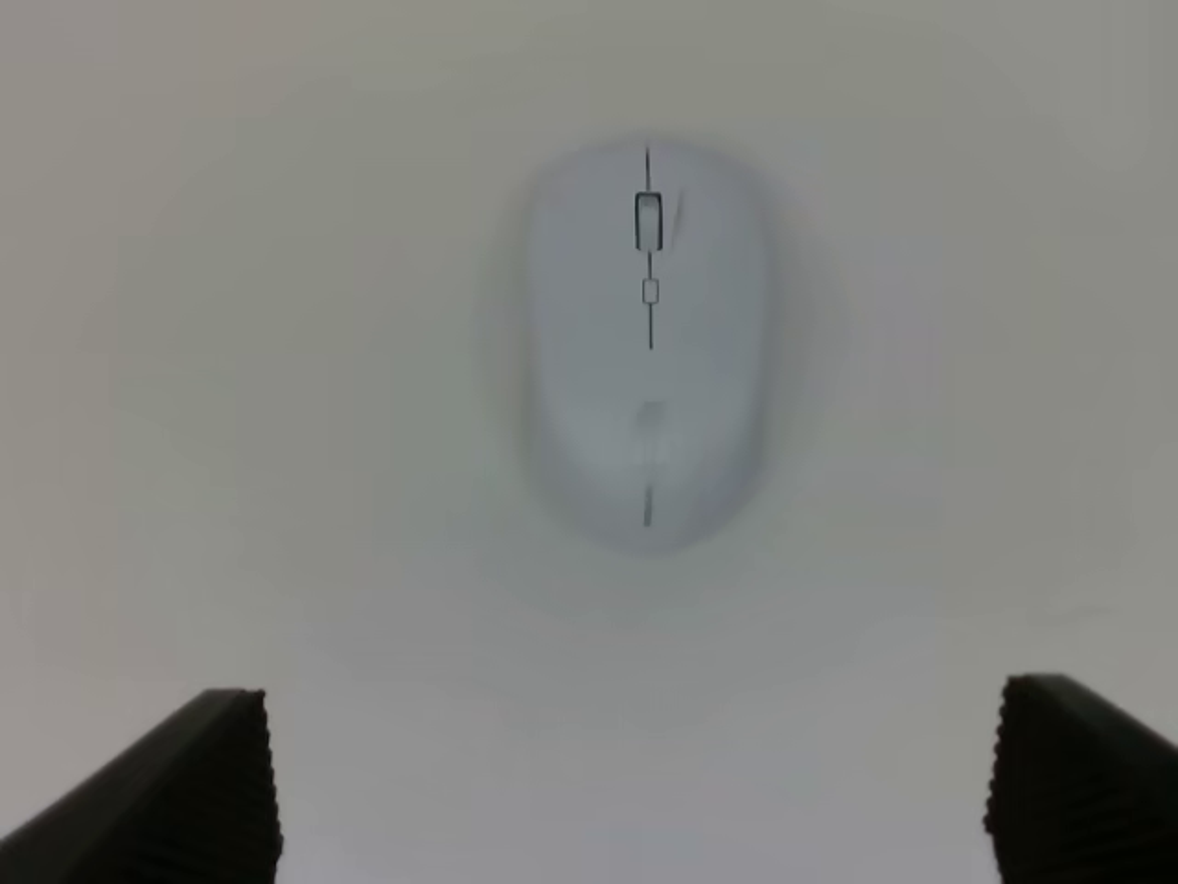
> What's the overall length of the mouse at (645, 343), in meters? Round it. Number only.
0.10
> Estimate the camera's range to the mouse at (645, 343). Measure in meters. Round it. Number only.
0.28
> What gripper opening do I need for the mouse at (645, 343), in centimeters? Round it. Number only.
6
